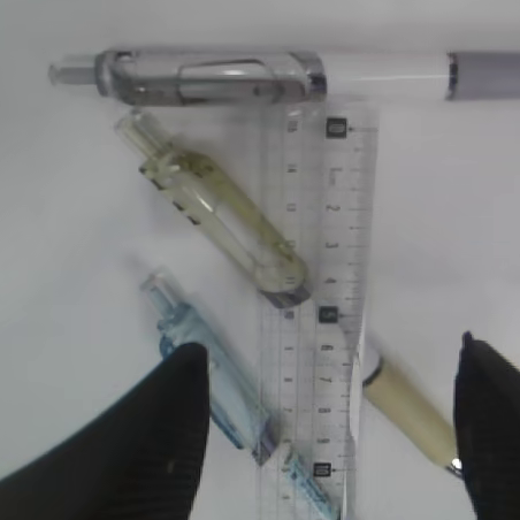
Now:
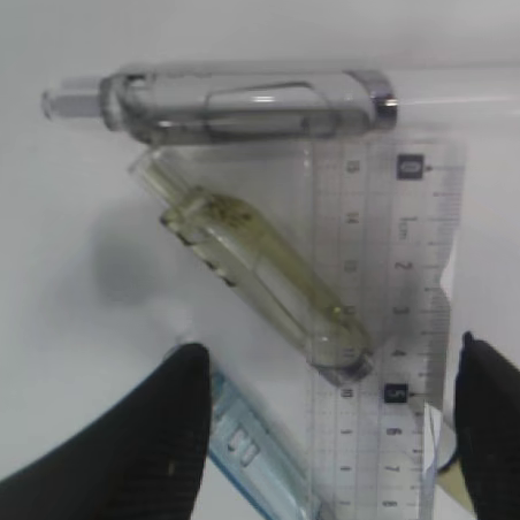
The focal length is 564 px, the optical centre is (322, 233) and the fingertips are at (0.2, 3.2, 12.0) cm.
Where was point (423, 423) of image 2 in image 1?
[351, 341]
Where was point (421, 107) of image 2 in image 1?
[345, 82]
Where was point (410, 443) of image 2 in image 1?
[340, 358]
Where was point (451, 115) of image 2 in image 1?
[368, 89]
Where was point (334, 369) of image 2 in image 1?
[279, 295]
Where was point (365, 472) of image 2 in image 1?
[304, 382]
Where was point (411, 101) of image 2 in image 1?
[337, 78]
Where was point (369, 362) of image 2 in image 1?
[308, 290]
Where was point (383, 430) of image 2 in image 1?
[318, 347]
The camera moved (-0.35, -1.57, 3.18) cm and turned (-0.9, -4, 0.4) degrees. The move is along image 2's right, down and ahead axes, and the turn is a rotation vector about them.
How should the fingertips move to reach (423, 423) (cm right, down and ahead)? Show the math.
Match in image 1: (351, 341)
Lens distortion: small
Without the rotation = (351, 341) rotated by (0.9, 4, -0.4) degrees = (391, 332)
Disparity in y = 332 − 423 = -91 px
Pixels from centre = 332 − 233 = 99 px
Depth = (focal length × move down − pixels from centre × move ahead) ÷ disparity = (564 × (-1.57) − 99 × 3.18) ÷ (-91) = (-885.48 − 314.82) ÷ (-91) = -1200.3 ÷ (-91) = 13.2 cm
Right of the camera = (x − centre x) × depth ÷ focal length = (423 − 322) × 13.2 ÷ 564 = 2.4 cm
Down from the camera = (y − centre y) × depth ÷ focal length = (423 − 233) × 13.2 ÷ 564 = 4.4 cm
From the fingertips = (right, down, depth) − fingertips = (2.4, 4.4, 13.2) − (0.2, 3.2, 12.0) = (2.2, 1.2, 1.2) cm
Between the fingers? maybe
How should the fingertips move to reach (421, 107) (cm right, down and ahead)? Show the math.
Match in image 1: (345, 82)
Lens distortion: small
Without the rotation = (345, 82) rotated by (0.9, 4, -0.4) degrees = (384, 71)
Disparity in x = 384 − 421 = -37 px
Pixels from centre = 384 − 322 = 62 px
Depth = (focal length × move right − pixels from centre × move ahead) ÷ disparity = (564 × (-0.35) − 62 × 3.18) ÷ (-37) = (-197.4 − 197.16) ÷ (-37) = -394.56 ÷ (-37) = 10.7 cm
Right of the camera = (x − centre x) × depth ÷ focal length = (421 − 322) × 10.7 ÷ 564 = 1.9 cm
Down from the camera = (y − centre y) × depth ÷ focal length = (107 − 233) × 10.7 ÷ 564 = -2.4 cm
From the fingertips = (right, down, depth) − fingertips = (1.9, -2.4, 10.7) − (0.2, 3.2, 12.0) = (1.7, -5.6, -1.3) cm
Between the fingers? no
